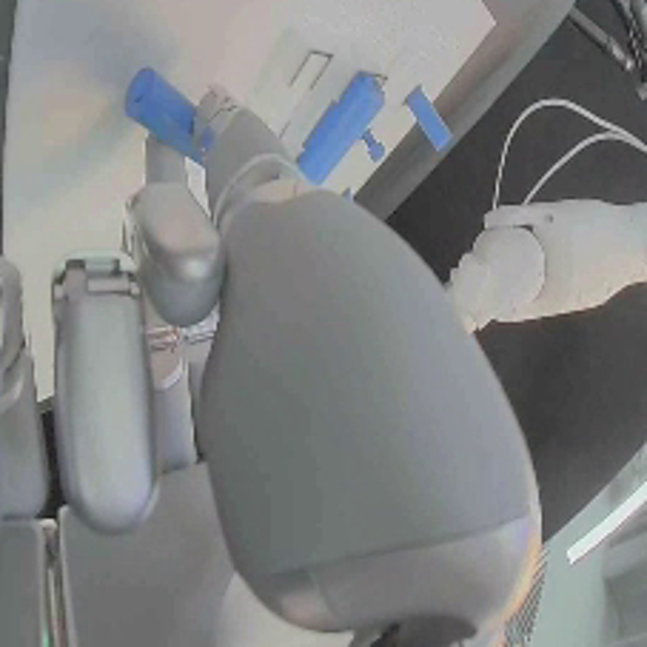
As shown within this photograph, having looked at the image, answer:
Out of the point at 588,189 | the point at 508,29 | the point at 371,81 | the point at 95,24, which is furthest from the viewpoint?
the point at 588,189

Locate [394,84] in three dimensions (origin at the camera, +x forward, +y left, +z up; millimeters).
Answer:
(266, -58, 142)

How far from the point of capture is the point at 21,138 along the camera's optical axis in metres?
0.09

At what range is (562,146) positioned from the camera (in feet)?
2.13

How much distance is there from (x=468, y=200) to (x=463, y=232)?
0.06 meters

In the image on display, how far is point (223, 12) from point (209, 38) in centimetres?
1.0

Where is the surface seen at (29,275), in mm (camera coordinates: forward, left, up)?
(151, 142, 13)

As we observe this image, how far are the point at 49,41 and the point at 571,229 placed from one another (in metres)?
0.51

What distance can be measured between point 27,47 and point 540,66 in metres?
0.81

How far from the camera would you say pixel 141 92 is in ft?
0.35

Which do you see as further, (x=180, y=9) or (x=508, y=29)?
(x=508, y=29)

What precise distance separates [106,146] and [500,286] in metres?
0.43

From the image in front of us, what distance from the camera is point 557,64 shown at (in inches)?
23.54

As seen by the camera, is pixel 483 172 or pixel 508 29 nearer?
pixel 508 29

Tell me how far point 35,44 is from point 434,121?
28.0cm

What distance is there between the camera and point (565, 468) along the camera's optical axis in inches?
40.73

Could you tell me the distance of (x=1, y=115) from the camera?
0.08m

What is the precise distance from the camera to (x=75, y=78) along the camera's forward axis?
0.09 metres

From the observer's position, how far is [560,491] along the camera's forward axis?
1.07 m

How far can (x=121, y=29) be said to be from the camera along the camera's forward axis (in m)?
0.09

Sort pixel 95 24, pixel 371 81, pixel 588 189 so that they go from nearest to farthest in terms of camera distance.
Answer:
1. pixel 95 24
2. pixel 371 81
3. pixel 588 189

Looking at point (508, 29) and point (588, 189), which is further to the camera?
point (588, 189)

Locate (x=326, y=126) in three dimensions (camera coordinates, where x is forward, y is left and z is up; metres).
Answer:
(0.196, -0.003, 0.084)
